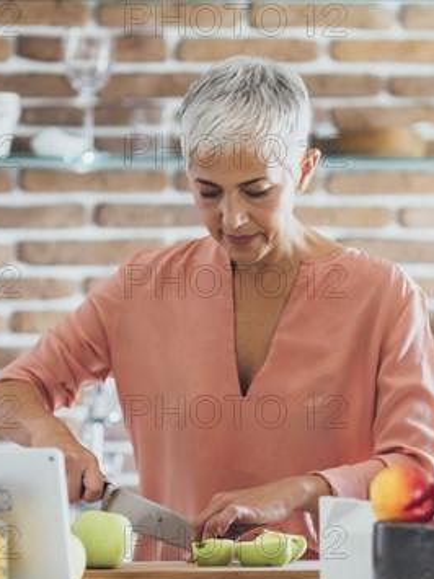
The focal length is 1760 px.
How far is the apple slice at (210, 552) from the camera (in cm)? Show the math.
Opposite edges: (192, 552), (234, 552)
Real size ~ 5.6 cm
Apparent size = 234 - 192 = 42 px
Distance from the camera = focal length * real size / apparent size = 1760 * 5.6 / 42 = 234.7 cm
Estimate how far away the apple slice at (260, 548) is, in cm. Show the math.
Opposite edges: (235, 548), (291, 548)
Real size ~ 7.3 cm
Apparent size = 291 - 235 = 56 px
Distance from the camera = focal length * real size / apparent size = 1760 * 7.3 / 56 = 229.4 cm
